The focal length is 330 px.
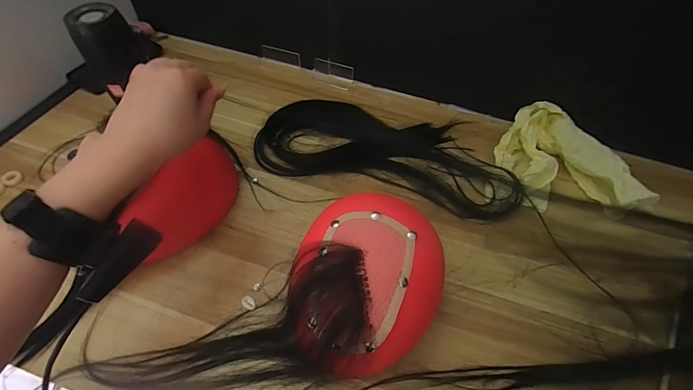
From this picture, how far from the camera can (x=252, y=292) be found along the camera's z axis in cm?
39.0

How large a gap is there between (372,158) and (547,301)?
1.004ft

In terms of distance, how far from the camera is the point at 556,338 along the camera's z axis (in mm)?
379

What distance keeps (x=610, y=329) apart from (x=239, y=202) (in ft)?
1.635

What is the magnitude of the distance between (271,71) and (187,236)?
37.7 centimetres

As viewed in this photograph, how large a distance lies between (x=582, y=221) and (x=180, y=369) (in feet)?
1.603

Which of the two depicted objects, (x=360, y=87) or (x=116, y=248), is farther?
(x=360, y=87)

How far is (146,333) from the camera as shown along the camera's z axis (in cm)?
36.0

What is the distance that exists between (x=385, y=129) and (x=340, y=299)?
0.353 meters

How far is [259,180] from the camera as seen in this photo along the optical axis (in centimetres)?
48.8

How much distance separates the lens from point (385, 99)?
24.58 inches

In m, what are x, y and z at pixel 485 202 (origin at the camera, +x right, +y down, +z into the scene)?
(0.206, 0.011, 0.484)

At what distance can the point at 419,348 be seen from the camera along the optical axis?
364mm

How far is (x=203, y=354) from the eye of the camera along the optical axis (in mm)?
350

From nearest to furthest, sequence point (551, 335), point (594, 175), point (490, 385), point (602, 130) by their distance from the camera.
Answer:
point (490, 385), point (551, 335), point (594, 175), point (602, 130)

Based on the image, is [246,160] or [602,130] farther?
[602,130]

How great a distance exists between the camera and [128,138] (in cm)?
26.1

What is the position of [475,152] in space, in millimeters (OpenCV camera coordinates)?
(213, -70, 541)

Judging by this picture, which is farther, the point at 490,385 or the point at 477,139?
the point at 477,139

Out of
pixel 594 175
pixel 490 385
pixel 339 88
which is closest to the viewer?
pixel 490 385

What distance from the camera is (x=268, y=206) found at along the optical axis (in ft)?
1.525

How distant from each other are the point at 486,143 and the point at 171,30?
71.1 cm

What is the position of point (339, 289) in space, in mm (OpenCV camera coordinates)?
(-6, 84, 290)
